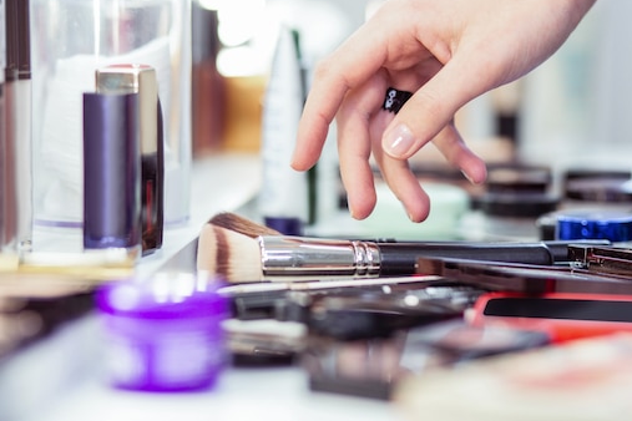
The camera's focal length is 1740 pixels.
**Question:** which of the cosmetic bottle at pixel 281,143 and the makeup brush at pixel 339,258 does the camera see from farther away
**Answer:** The cosmetic bottle

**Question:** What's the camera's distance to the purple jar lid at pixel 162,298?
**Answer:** 64.7 centimeters

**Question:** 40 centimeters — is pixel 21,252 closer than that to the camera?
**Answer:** No

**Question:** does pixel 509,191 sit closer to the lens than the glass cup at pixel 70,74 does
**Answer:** No

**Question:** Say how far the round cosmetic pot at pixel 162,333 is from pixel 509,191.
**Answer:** 49.6 centimeters

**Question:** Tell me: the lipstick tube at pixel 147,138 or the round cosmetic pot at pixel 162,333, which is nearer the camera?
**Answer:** The round cosmetic pot

